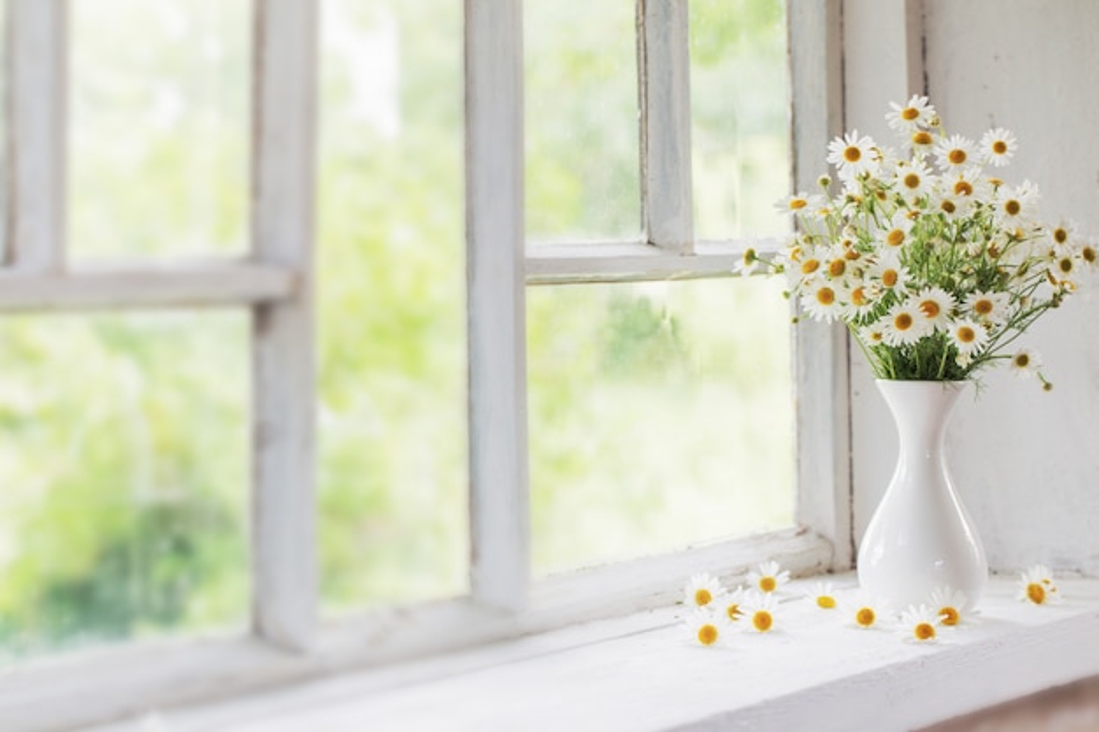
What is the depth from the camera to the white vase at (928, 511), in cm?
206.8
